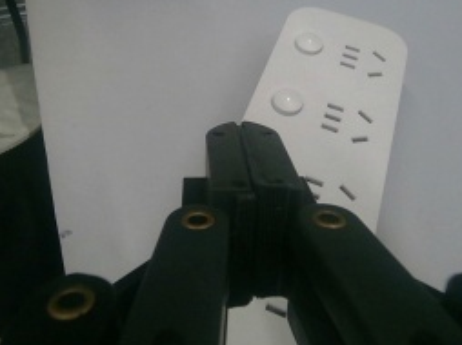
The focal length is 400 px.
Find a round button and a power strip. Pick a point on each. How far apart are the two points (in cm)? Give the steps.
Round button: at (286, 98), depth ≈ 19.0 cm
Power strip: at (326, 98), depth ≈ 19.4 cm
Gap across the image ≈ 2.0 cm
Depth gap = 19.4 - 19.0 = 0.4 cm
Straight-line distance = √(gap across the image² + depth gap²) = √(2.0² + 0.4²) = 2.0 cm
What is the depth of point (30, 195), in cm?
22.7
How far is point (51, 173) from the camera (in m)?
0.20
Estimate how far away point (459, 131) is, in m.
0.23
